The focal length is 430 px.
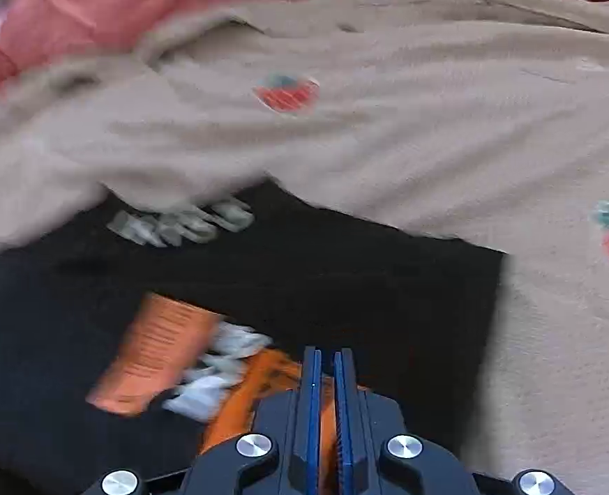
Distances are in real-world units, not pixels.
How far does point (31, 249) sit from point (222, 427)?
226 millimetres

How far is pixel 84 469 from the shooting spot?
160 millimetres

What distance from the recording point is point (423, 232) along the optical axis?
23.5 cm

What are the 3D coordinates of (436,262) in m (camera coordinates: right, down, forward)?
(0.066, 0.007, 0.207)

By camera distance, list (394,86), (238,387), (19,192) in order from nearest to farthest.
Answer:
(238,387), (394,86), (19,192)

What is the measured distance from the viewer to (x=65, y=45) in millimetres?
476

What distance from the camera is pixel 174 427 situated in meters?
0.172

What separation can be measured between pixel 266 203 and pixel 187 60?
269 millimetres

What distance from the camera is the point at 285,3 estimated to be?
0.433m

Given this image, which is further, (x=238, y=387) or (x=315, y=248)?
(x=315, y=248)

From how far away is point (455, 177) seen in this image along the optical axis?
255 millimetres

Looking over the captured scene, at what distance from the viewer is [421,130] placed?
0.288 metres

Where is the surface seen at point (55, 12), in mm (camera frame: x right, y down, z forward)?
(-366, -341, 475)

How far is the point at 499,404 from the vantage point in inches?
6.55

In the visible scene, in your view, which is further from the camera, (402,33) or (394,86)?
(402,33)

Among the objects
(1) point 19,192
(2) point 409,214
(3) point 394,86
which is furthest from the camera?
(1) point 19,192

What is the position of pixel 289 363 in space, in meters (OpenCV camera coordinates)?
(-0.007, 0.051, 0.182)

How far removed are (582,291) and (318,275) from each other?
5.58 inches

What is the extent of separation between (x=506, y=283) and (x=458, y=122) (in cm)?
13.7

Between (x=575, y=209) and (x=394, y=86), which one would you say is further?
(x=394, y=86)

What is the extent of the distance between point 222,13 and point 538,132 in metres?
0.346

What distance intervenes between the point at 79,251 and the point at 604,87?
1.445ft

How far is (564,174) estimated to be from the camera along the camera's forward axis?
237mm
